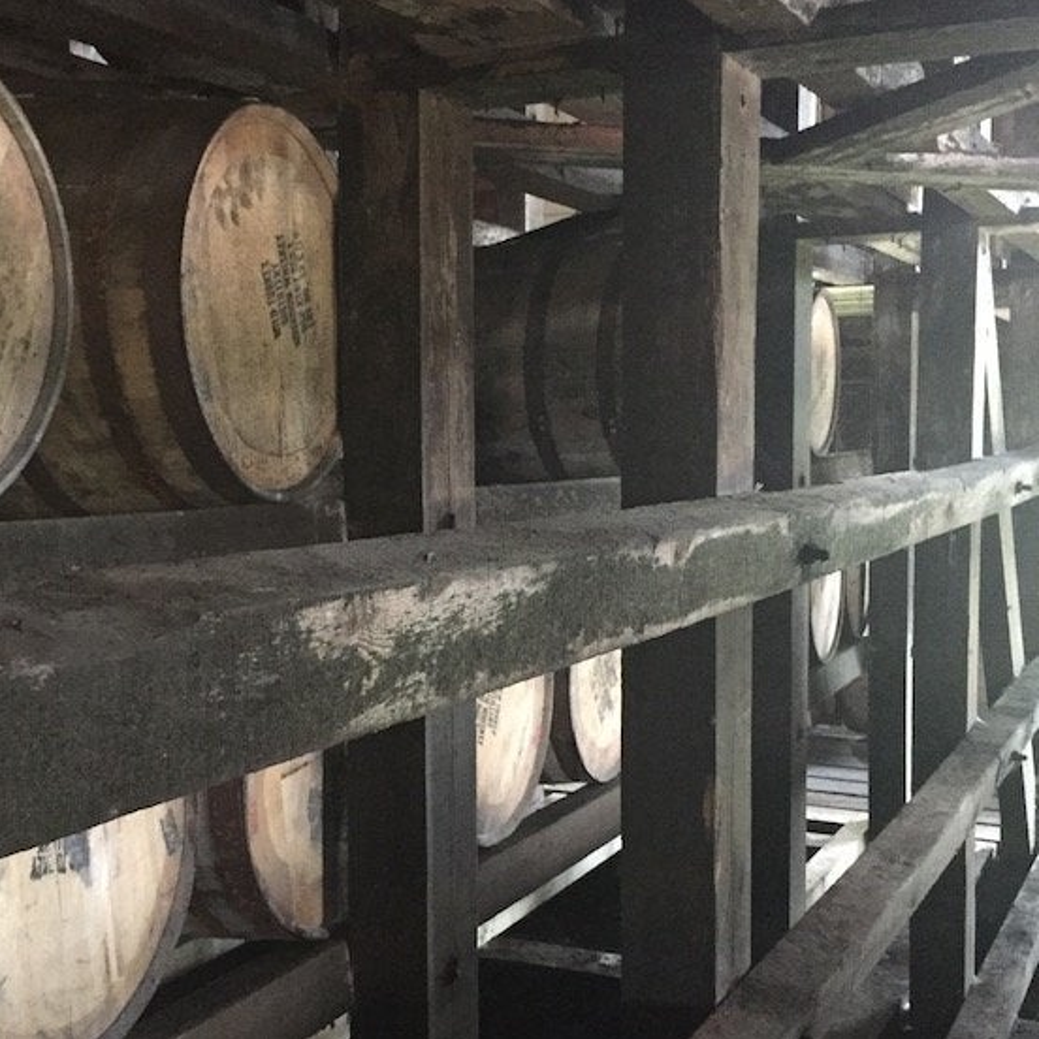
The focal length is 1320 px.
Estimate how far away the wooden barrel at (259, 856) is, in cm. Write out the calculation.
Opposite edges: (311, 752), (310, 939)
Actual size ~ 39.8 cm
Apparent size = sqrt((311 - 310)**2 + (939 - 752)**2) = 187 px
Distance = focal length * actual size / apparent size = 1320 * 39.8 / 187 = 280.9 cm
